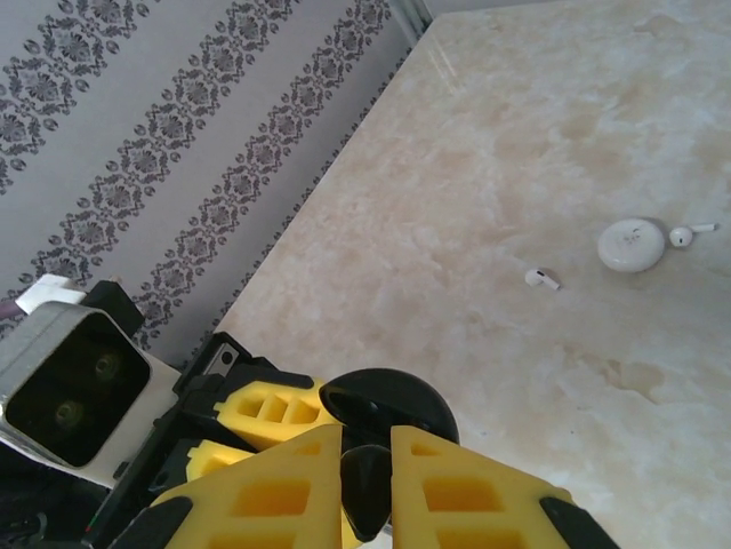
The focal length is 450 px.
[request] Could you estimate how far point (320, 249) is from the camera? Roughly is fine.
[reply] 63 cm from the camera.
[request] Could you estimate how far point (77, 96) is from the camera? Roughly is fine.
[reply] 54 cm from the camera.
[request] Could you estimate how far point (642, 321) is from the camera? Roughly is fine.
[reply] 36 cm from the camera.
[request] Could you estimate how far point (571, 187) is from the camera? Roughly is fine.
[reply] 45 cm from the camera.
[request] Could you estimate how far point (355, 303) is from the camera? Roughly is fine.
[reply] 55 cm from the camera.
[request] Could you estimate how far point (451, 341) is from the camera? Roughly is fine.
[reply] 45 cm from the camera.
